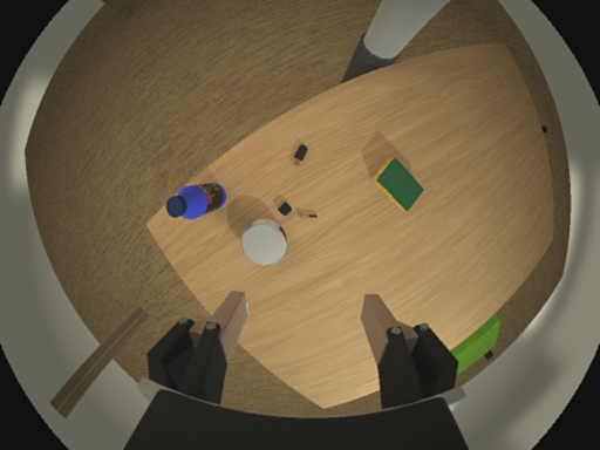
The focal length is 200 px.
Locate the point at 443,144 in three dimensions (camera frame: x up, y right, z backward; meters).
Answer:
(0.177, 0.317, -0.338)

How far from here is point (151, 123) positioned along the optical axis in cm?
111.1

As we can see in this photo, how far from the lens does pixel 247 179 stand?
1.198ft

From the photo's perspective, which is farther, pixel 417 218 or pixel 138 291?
pixel 138 291

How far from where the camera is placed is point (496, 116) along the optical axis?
0.30 meters

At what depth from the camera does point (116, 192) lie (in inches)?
48.75

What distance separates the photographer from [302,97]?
3.586 feet

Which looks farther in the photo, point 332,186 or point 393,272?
point 393,272

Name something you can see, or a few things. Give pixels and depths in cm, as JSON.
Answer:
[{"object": "sponge", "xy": [397, 184], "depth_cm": 33.0}, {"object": "can", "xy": [264, 241], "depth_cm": 35.7}, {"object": "plug", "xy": [284, 208], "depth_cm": 36.7}, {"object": "bottle", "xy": [196, 200], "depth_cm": 26.7}]

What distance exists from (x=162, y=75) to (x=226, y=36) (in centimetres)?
59.4

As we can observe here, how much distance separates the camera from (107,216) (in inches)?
50.80

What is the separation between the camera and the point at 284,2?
865 mm

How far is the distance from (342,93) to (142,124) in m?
1.65

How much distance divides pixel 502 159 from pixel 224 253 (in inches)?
30.29

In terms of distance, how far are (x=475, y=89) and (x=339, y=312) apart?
0.69 m

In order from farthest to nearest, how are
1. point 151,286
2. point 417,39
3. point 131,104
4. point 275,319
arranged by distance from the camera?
1. point 151,286
2. point 131,104
3. point 417,39
4. point 275,319

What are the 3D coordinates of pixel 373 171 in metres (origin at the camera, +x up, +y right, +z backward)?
(0.102, 0.141, -0.358)

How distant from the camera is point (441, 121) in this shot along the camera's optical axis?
32.5cm
